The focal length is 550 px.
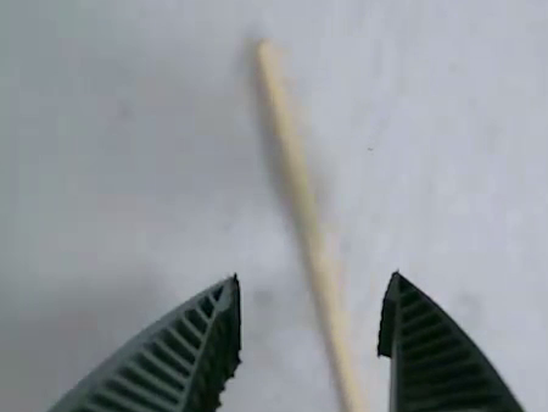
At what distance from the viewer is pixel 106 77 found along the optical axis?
0.16 meters

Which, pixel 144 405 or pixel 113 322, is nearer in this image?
pixel 144 405

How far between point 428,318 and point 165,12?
0.343ft

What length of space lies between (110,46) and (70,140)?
0.03m

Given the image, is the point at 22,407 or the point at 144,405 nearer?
the point at 144,405

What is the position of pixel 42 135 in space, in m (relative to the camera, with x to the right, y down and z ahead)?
(-0.069, -0.021, 0.162)

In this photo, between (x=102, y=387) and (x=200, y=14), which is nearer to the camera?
(x=102, y=387)

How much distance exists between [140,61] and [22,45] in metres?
0.03

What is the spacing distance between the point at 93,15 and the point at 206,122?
0.140 feet

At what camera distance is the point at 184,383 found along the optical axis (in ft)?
0.32

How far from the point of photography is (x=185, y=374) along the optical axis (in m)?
0.10

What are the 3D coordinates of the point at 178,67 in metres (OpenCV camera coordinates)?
(-0.027, -0.039, 0.156)

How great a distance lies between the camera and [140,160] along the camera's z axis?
0.539ft

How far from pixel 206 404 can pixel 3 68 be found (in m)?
0.11

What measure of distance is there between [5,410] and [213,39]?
0.14 m

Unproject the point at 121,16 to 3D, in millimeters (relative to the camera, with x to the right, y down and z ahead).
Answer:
(-42, -53, 152)

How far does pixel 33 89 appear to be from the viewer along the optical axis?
0.519ft

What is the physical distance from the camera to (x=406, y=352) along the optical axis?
105 millimetres

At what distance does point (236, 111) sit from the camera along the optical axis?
160mm

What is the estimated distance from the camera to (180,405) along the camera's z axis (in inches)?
3.64

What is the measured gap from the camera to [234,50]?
154 millimetres
